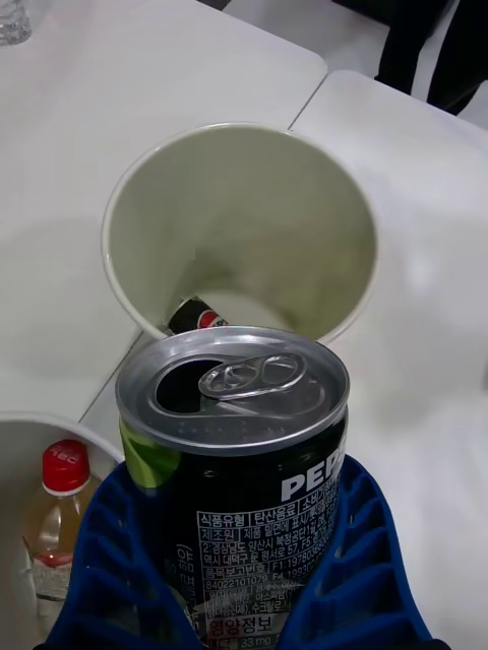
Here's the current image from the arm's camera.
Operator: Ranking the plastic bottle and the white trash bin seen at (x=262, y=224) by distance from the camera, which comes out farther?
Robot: My answer is the white trash bin.
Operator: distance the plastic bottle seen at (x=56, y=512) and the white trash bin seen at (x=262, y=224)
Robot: Around 0.319m, point to point.
